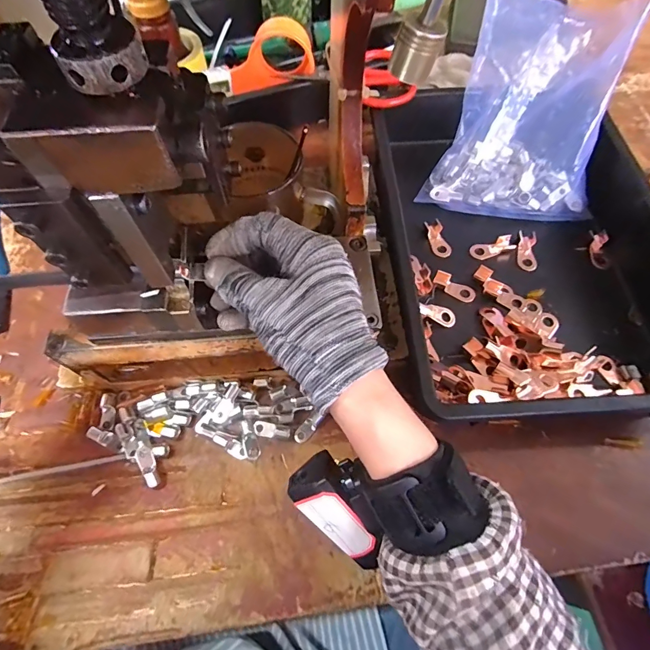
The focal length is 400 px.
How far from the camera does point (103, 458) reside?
1.054 ft

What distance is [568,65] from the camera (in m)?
0.40

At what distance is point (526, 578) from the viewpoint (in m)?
0.19

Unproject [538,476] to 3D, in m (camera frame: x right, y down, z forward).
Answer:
(0.169, 0.121, 0.316)

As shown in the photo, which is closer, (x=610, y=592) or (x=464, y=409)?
(x=464, y=409)

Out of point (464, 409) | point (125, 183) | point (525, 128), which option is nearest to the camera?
point (125, 183)

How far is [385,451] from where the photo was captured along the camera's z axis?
19.6cm

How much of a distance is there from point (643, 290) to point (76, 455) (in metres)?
0.53

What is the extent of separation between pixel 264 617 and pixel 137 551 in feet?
0.35

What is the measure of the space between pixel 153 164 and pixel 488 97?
1.395 ft

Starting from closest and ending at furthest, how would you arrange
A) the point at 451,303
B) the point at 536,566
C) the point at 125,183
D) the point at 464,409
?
the point at 125,183, the point at 536,566, the point at 464,409, the point at 451,303

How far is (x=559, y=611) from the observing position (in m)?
0.20

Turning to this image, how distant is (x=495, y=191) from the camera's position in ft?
1.39

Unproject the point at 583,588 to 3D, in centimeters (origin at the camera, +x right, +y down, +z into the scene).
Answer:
(21.9, 22.4, 33.8)

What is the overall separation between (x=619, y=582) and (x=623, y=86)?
1.976 feet

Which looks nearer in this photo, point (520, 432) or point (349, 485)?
point (349, 485)

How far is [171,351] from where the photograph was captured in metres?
0.29

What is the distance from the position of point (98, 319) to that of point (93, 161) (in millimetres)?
132

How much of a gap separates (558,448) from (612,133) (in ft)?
1.02

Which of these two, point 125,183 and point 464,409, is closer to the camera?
point 125,183

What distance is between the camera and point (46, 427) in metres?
0.34

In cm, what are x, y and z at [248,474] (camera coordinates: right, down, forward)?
(-6.1, 12.1, 31.6)

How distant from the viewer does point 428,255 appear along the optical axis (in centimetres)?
41.3
